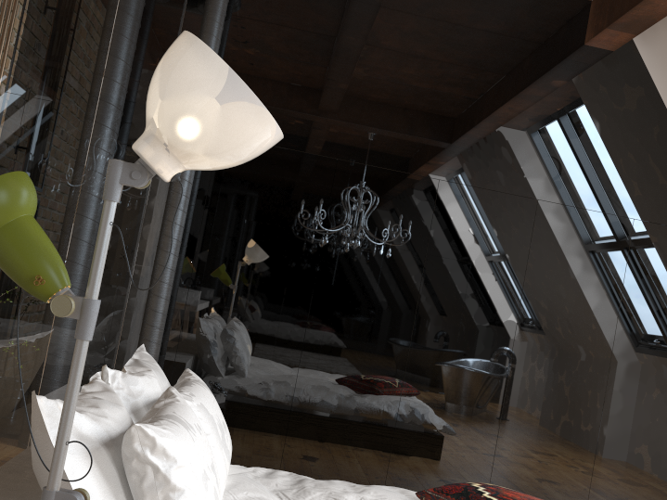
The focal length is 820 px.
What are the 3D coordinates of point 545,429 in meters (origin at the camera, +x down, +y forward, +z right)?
(1.15, 5.21, 1.36)

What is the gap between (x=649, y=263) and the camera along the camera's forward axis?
5307 millimetres

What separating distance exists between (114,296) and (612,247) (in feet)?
10.5

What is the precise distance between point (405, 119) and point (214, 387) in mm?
2050

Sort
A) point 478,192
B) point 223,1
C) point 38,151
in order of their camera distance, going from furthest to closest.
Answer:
point 478,192
point 223,1
point 38,151

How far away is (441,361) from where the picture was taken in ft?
17.0

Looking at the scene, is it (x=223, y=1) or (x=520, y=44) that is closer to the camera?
(x=223, y=1)

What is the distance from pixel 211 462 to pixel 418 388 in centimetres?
289

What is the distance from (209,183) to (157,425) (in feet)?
10.2

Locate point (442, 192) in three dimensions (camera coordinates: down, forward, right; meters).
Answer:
(-0.37, 5.21, 0.69)

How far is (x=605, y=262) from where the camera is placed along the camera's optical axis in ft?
17.3

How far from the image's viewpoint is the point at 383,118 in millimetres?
5201

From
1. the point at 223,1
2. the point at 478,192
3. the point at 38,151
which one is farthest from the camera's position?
the point at 478,192

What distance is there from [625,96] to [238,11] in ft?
8.40

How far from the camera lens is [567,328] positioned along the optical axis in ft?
17.2

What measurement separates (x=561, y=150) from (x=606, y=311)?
1.08 metres

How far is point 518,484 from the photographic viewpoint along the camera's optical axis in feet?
17.0

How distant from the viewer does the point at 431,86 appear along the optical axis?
5.24 m

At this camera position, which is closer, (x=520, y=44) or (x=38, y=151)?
(x=38, y=151)

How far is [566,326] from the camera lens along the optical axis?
206 inches

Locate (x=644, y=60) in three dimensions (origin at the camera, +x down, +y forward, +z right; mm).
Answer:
(-1251, 5348, 2053)

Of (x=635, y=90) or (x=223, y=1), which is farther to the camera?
(x=635, y=90)

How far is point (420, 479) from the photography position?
16.8 feet
